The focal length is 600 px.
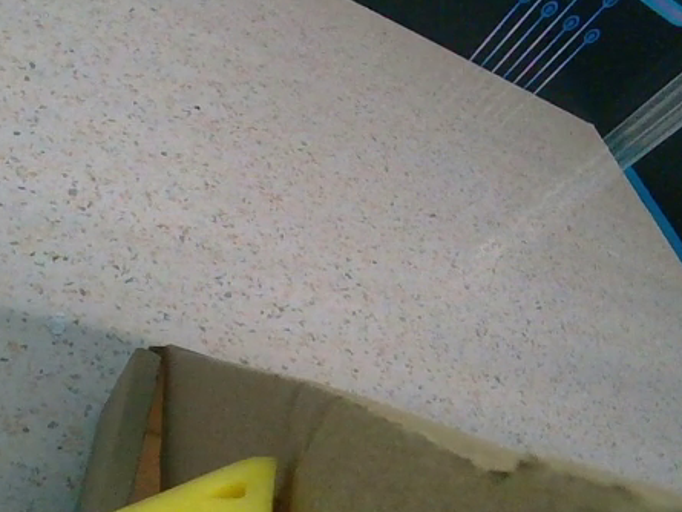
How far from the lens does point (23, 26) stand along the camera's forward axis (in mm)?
309

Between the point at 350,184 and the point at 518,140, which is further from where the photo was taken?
the point at 518,140

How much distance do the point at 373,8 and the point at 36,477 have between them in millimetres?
555

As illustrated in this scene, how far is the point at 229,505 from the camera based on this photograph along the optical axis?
0.072 metres

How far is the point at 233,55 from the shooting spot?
41.3cm

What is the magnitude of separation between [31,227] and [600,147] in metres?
0.712

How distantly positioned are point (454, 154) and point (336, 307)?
25.0 cm

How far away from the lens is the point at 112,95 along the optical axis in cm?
31.8

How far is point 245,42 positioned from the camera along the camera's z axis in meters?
0.433

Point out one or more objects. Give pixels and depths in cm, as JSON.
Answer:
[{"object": "cardboard wall", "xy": [405, 491], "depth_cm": 6.0}]

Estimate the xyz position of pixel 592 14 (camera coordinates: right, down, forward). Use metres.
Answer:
(0.272, -0.262, 0.682)

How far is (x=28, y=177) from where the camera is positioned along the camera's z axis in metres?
0.254

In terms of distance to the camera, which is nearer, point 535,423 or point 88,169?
point 88,169

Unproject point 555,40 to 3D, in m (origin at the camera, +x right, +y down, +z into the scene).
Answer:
(0.239, -0.241, 0.699)

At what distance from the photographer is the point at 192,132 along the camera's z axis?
338mm

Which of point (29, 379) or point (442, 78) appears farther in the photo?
point (442, 78)

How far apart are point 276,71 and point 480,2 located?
30.8cm

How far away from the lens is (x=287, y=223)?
1.114ft
